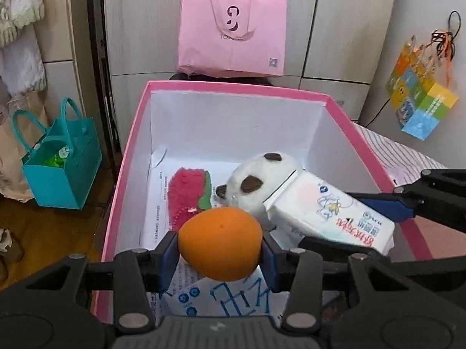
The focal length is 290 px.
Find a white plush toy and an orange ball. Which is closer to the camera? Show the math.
White plush toy: at (260, 176), depth ≈ 25.3 cm
Orange ball: at (219, 242), depth ≈ 12.7 cm
Depths: 12.7 < 25.3
Answer: orange ball
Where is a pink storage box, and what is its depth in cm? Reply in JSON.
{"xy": [192, 124], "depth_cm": 31.6}
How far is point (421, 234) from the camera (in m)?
0.160
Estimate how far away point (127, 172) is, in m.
0.192
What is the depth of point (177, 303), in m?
0.197
